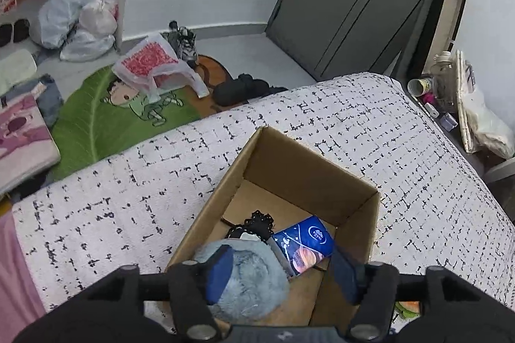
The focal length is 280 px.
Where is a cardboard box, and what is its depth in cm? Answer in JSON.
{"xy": [277, 176], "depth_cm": 34.4}
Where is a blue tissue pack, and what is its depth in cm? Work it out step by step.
Position in the image: (306, 242)
Edges: (291, 226), (315, 264)
Apparent size = √((315 − 291)² + (264 − 226)²) = 45 px
True size ≈ 5.1 cm
Distance = focal length × true size / apparent size = 280 × 5.1 / 45 = 31.7 cm
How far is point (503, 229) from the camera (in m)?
0.551
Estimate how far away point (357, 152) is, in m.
0.485
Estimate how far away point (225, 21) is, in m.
1.338
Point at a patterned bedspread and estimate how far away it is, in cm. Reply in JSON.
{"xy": [127, 209], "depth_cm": 27.4}
